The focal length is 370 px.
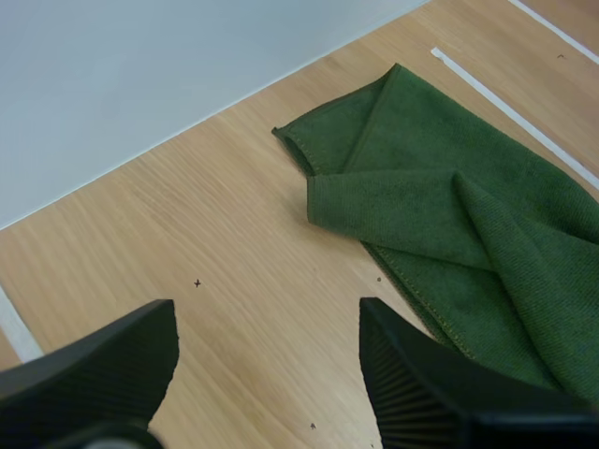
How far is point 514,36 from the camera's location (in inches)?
16.56

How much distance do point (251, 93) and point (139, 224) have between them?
0.508 ft

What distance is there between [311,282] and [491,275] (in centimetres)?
13.9

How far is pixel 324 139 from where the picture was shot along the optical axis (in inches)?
12.34

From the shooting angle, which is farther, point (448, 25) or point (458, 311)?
point (448, 25)

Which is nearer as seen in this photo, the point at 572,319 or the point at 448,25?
the point at 572,319

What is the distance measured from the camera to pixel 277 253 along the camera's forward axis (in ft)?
0.90

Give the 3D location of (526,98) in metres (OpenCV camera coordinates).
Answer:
(0.233, -0.131, 0.381)

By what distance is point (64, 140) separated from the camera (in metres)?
0.23

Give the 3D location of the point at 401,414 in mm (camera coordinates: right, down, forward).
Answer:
(21, 43, 80)

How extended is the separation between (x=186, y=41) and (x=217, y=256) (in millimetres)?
149

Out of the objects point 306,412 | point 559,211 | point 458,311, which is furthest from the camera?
point 559,211

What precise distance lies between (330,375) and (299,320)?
0.138 feet

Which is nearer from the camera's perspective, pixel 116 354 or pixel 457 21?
pixel 116 354

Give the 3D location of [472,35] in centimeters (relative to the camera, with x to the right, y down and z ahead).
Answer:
(19.0, -21.4, 41.2)

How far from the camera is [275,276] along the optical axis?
10.45 inches

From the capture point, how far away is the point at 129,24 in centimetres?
20.5

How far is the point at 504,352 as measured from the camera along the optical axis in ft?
0.82

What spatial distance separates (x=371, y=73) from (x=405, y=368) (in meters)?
0.34

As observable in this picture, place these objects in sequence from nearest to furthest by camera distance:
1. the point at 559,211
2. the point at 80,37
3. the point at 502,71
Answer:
the point at 80,37 → the point at 559,211 → the point at 502,71

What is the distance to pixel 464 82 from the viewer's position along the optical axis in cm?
37.8

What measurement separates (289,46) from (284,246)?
0.18 metres

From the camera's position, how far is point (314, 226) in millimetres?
287
